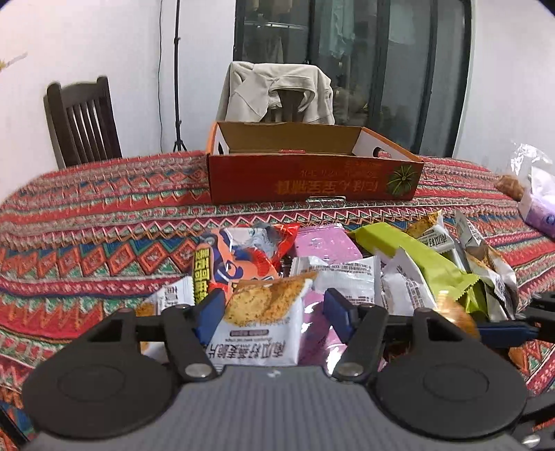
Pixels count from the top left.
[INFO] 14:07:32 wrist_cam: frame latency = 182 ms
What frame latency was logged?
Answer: The logged frame latency was 182 ms.
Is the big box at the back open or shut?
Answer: Open
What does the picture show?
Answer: A pile of colourful snack-like packets lies on a patterned tablecloth in front of a brown box, with dark gripper parts at the bottom edge.
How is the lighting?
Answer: Bright, with daylight from behind
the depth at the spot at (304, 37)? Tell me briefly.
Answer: Looks like 155.0 cm.
